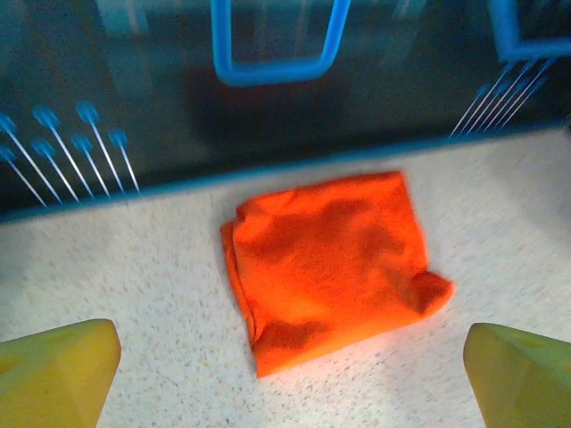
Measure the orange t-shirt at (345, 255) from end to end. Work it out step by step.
Physical size ≈ 23.5 cm
Edge pixels: (235, 296), (420, 228)
Size in pixels = sqrt((420 - 235)^2 + (296 - 228)^2) = 197 px
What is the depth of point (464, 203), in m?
0.503
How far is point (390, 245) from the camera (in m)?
0.412
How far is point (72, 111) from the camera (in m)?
0.334
